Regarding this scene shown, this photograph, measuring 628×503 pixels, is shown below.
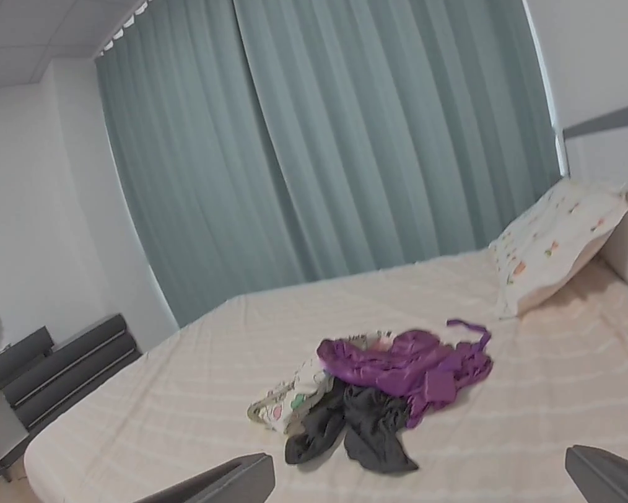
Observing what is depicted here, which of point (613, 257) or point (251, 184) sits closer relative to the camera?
point (613, 257)

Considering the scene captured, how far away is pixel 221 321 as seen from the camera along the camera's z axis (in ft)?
5.513

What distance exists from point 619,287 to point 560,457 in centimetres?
53.5

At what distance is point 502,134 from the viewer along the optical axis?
141.0 centimetres

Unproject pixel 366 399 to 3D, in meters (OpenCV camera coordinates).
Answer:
(0.084, 0.264, 0.532)

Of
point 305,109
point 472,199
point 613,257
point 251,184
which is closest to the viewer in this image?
point 613,257

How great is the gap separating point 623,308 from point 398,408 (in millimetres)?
552

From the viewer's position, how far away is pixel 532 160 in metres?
1.373

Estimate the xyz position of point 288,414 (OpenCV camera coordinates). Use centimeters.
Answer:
(-6.2, 31.0, 58.9)

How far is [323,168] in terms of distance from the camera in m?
1.937

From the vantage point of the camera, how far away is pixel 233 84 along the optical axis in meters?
2.101

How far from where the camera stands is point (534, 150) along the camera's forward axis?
4.447ft

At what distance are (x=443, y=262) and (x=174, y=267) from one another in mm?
2443

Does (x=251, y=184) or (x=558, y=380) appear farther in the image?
(x=251, y=184)

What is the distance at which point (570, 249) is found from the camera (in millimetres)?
594

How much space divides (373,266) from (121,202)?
97.36 inches

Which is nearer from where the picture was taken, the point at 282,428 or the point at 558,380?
the point at 558,380

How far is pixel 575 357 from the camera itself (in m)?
0.445

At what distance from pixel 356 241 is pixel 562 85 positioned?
1.365 meters

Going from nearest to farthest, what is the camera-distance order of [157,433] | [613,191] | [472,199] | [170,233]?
[613,191] → [157,433] → [472,199] → [170,233]

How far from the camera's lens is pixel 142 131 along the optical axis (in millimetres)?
2659

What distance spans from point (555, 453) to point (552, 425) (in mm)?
55

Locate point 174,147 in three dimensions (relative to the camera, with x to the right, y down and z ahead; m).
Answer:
(-1.108, -0.809, 2.520)
